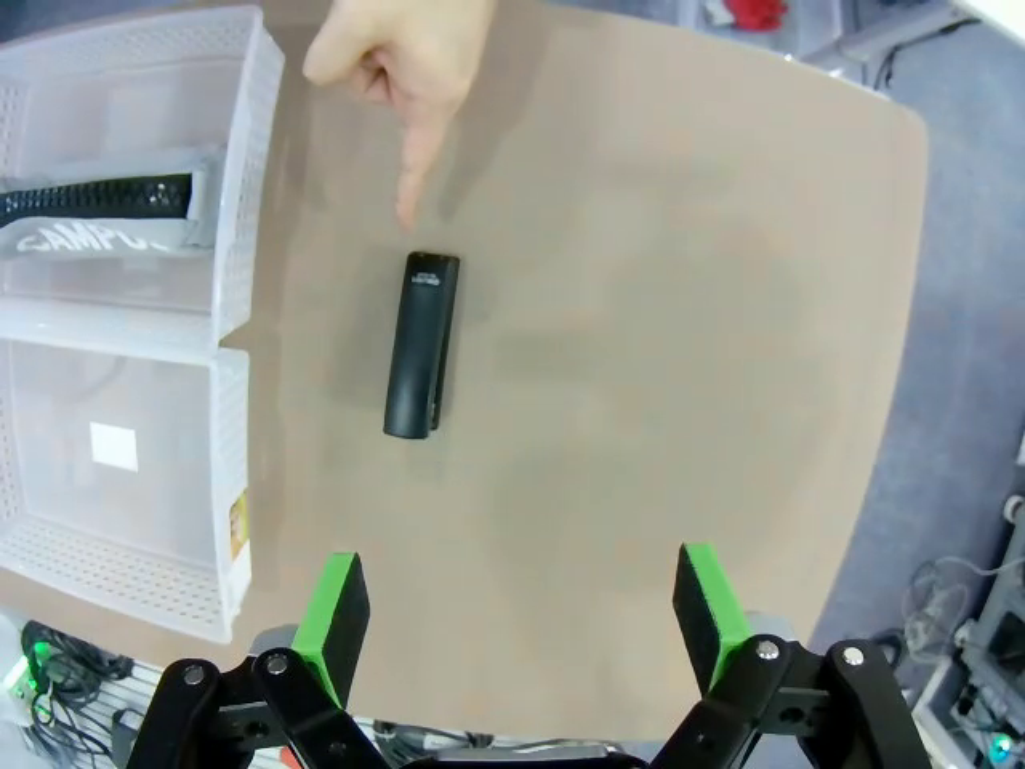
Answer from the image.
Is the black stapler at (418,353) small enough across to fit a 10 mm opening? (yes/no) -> No
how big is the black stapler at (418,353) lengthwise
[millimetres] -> 110
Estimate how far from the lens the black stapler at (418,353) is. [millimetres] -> 344
